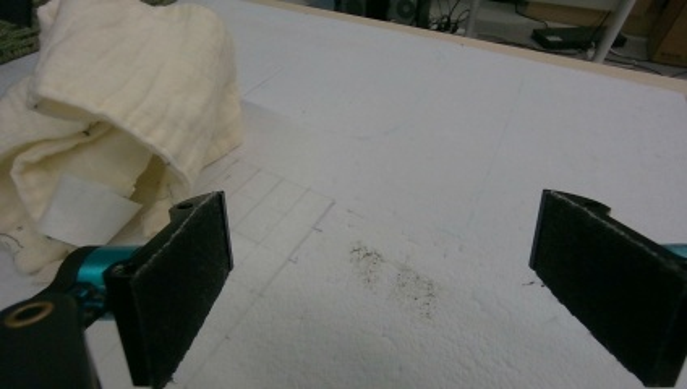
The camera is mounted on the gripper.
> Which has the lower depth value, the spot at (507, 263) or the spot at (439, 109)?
The spot at (507, 263)
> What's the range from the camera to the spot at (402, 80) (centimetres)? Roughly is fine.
About 32 cm
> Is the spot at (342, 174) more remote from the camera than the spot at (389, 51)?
No
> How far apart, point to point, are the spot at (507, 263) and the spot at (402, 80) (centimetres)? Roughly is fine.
About 20 cm
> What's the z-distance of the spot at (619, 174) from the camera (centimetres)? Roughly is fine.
About 23 cm
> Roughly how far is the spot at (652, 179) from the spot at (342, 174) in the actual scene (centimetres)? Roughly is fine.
About 20 cm
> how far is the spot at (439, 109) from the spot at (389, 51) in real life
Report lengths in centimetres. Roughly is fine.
About 12 cm
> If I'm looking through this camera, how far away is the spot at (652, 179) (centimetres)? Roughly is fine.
About 23 cm
